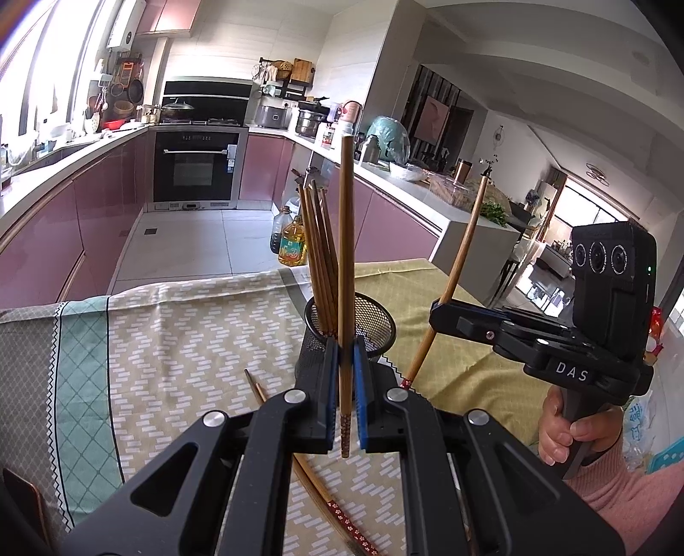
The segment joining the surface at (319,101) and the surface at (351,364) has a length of 2.27 metres.
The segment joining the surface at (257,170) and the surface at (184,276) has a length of 1.27 metres.
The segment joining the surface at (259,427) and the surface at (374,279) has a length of 0.44 metres.
